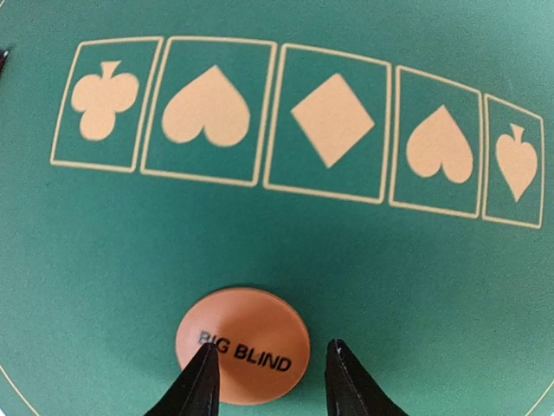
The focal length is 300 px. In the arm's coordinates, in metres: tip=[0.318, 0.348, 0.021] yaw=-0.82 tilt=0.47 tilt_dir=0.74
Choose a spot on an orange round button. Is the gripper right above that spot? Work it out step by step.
Orange round button: at (258, 334)
Spot straight below the gripper: (273, 351)
Error right in the picture ≈ -0.006 m
Error up in the picture ≈ 0.007 m
Picture right, in the arm's axes = (cos(yaw), sin(yaw)) = (cos(-0.82), sin(-0.82)) = (0.682, -0.731)
Picture up, in the arm's axes = (-sin(yaw), cos(yaw)) = (0.731, 0.682)
Move = error right * picture right + error up * picture up = -0.006 * (0.682, -0.731) + 0.007 * (0.731, 0.682) = (0.001, 0.009) m
New position = tip + move = (0.318, 0.348) + (0.001, 0.009) = (0.319, 0.357) m
Distance to move = sqrt(0.001^2 + 0.009^2) = 0.009 m
Lined up (within 0.02 m)? 0.009 < 0.02, so yes
